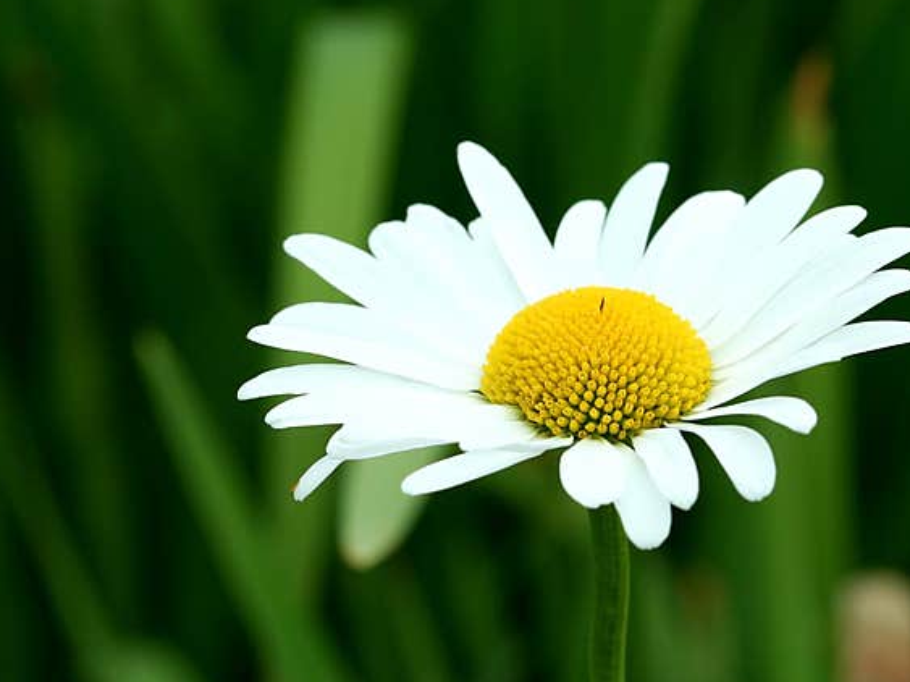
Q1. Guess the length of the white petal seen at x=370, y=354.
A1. 21mm

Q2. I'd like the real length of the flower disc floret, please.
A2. 20mm

